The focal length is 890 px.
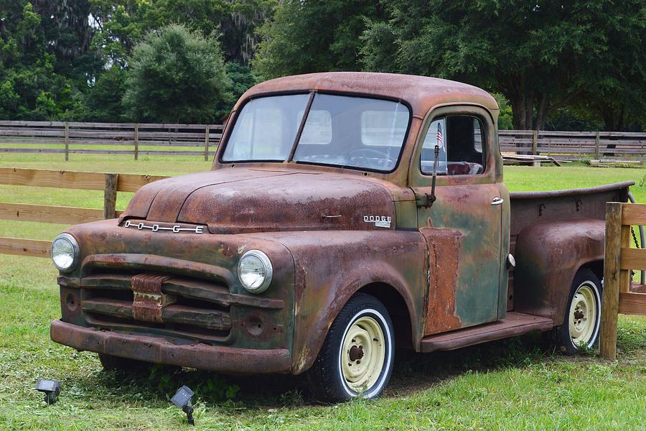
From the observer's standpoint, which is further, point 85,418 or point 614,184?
point 614,184

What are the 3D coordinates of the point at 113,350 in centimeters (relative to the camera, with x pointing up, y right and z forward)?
(-77, -120, 507)

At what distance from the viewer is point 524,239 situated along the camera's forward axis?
22.4ft

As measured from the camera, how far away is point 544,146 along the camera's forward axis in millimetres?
32875

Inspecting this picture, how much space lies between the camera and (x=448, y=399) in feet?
17.0

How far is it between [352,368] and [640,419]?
1.60m

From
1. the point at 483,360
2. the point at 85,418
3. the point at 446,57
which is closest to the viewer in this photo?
the point at 85,418

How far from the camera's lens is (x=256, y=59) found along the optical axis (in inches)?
2202

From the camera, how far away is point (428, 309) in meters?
5.70

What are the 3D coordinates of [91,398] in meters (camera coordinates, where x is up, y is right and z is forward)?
(-1.06, -1.35, 5.18)

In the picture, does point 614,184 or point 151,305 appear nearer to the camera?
point 151,305

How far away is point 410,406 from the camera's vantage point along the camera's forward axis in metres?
5.03

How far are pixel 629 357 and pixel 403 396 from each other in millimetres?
2387

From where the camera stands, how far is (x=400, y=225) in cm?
561

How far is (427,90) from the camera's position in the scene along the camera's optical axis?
604cm

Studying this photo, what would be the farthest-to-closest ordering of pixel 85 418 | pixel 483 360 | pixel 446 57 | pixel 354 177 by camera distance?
pixel 446 57
pixel 483 360
pixel 354 177
pixel 85 418

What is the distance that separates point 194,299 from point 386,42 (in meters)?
35.7

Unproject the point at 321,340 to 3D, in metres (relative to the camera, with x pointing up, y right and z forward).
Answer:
(-0.68, -0.01, 4.87)

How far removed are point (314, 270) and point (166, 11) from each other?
214 feet

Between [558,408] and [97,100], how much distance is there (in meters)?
57.7

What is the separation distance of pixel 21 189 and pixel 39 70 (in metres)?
42.8

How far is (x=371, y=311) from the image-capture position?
5.19 meters
